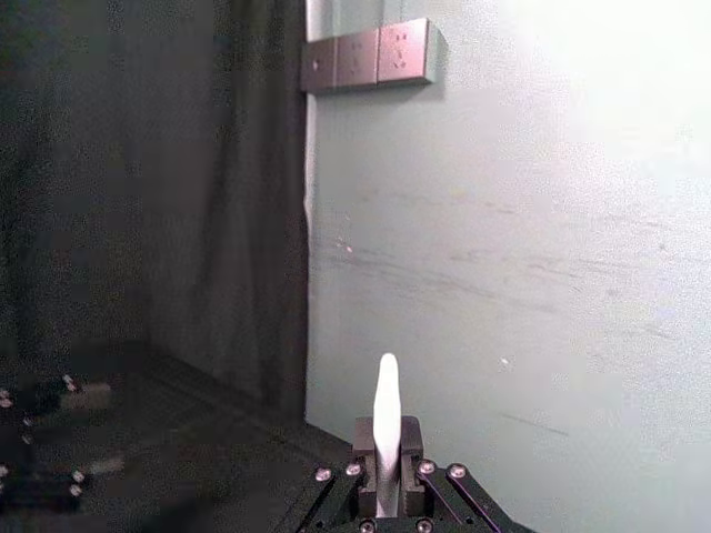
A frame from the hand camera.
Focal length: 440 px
With the surface at (607, 48) as zero, what's the depth of the black curtain seen at (143, 200)? (Unit: inches)

6.9

From where this photo was taken, how far away is the surface at (693, 415)? (Unit: inches)

22.0

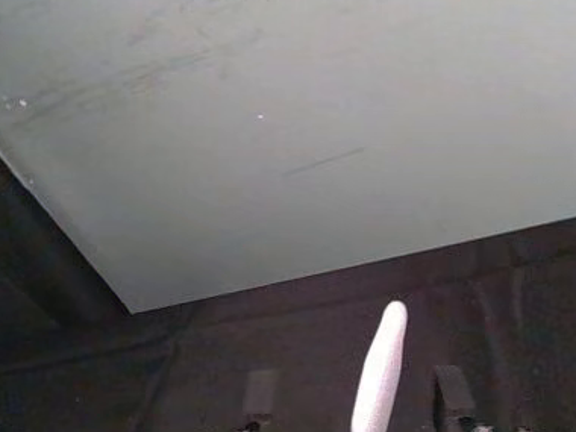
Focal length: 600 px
With the surface at (252, 9) as zero, what's the depth of the surface at (302, 194)? (Unit: inches)

5.7

From where this photo was taken, how far away is the handle seen at (376, 390)? (Unit: inches)

6.5

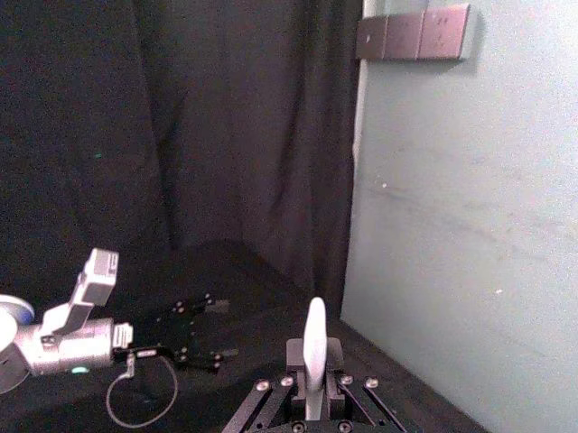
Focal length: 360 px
From where this photo was taken, how far away is the surface at (221, 324)? (Unit: inches)

25.9

